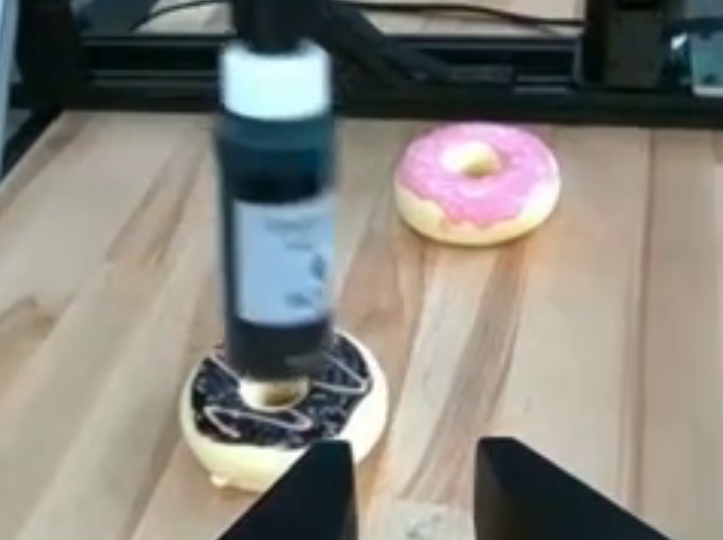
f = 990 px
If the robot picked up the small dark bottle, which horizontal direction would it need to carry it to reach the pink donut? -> right
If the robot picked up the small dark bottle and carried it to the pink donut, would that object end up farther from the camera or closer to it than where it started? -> farther
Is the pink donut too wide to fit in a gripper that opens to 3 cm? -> yes
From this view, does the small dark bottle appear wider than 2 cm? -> yes
